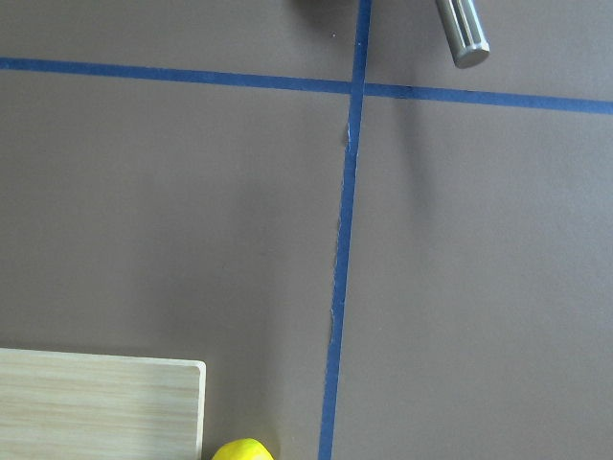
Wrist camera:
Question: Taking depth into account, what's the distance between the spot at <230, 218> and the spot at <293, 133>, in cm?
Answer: ~8.5 centimetres

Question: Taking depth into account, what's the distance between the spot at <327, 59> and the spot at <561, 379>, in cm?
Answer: ~31.0 centimetres

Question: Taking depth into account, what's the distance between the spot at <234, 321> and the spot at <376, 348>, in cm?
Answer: ~11.4 centimetres

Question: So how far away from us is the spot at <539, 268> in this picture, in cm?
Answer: ~34.4 centimetres

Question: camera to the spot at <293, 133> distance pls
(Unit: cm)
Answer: ~35.5 centimetres

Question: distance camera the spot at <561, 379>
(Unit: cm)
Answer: ~34.0 centimetres

